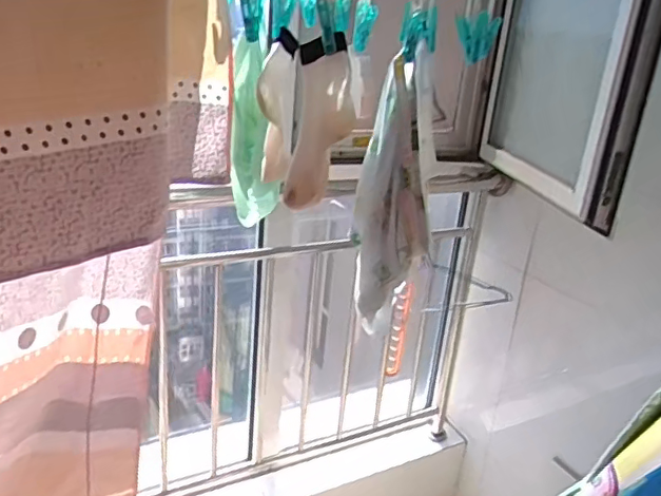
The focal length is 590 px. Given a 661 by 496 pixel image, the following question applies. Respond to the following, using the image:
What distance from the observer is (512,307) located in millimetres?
1505

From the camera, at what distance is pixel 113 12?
0.570 meters

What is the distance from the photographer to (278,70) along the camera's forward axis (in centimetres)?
72.6

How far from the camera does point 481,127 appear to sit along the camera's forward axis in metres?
1.565

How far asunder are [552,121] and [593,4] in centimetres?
24.6

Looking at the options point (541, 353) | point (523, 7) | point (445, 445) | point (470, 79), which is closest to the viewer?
point (523, 7)

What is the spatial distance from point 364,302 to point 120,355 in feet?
1.435

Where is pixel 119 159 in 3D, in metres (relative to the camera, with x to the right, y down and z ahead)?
(-0.211, -0.088, 0.599)

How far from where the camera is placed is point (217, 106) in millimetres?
747

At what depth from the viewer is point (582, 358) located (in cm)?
187.6

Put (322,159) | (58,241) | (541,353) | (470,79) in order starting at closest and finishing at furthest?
(58,241)
(322,159)
(470,79)
(541,353)

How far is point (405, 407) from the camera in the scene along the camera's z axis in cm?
160.1

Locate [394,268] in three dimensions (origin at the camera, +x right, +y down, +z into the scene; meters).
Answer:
(0.076, 0.024, 0.692)

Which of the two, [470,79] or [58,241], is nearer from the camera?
[58,241]

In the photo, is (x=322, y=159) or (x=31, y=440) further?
(x=31, y=440)

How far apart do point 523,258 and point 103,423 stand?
105.6 centimetres

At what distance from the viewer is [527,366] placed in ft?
6.547

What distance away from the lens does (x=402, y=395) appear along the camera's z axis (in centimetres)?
159.5

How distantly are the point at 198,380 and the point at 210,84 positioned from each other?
1.448 meters

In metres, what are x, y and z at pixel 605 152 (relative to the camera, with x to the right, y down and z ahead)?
(0.487, -0.169, 1.027)

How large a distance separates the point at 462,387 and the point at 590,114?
91.8 centimetres

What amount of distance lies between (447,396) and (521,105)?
86.1 centimetres

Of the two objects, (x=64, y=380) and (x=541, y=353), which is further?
(x=541, y=353)
